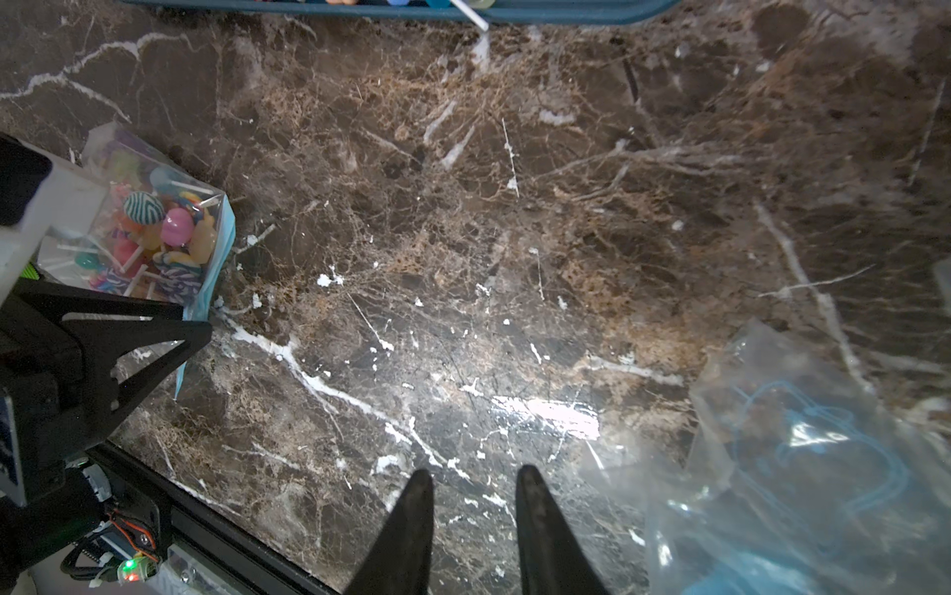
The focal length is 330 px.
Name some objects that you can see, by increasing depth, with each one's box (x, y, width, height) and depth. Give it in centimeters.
clear plastic bag: [605, 321, 346, 274]; 13.9 cm
clear plastic bag: [37, 123, 196, 183]; 22.3 cm

